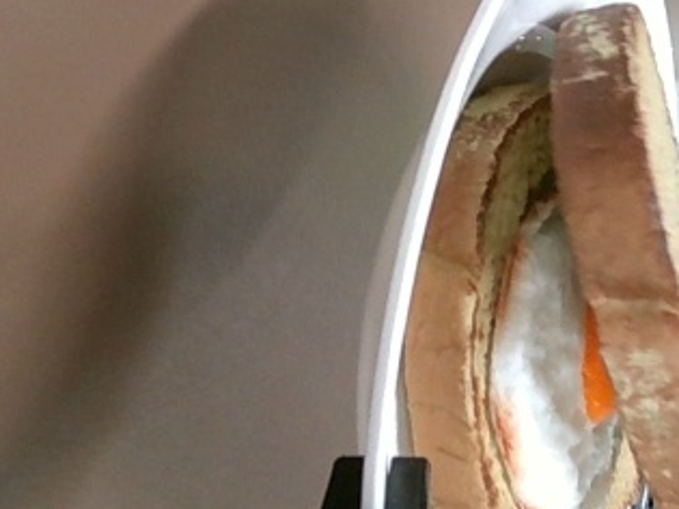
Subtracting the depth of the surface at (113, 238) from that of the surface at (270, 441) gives 7.2 cm.
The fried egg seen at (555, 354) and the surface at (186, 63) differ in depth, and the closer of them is the fried egg seen at (555, 354).
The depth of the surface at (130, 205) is 21.8 cm.
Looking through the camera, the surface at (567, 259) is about 19.9 cm away.
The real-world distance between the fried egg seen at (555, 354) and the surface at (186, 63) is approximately 12.3 cm.
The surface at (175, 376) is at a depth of 24.1 cm.
